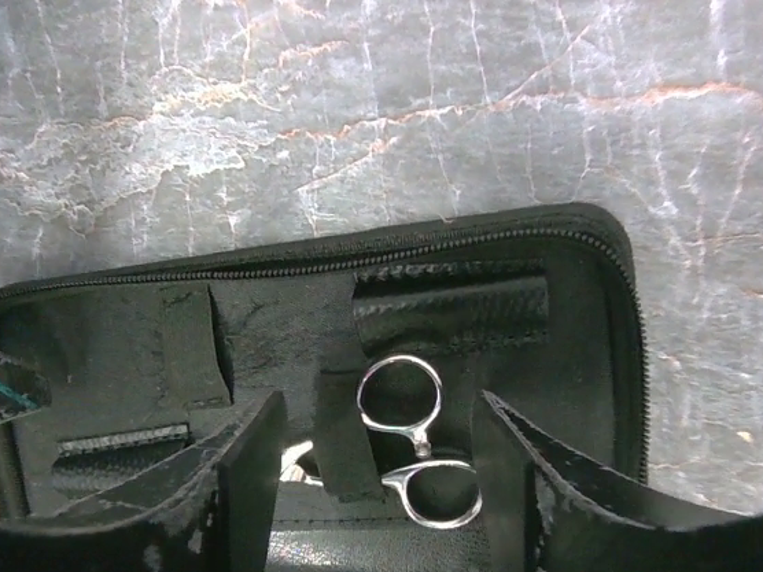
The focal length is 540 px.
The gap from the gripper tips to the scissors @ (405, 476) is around 1.0 in.
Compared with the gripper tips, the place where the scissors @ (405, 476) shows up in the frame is lower.
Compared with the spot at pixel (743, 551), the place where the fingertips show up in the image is higher.
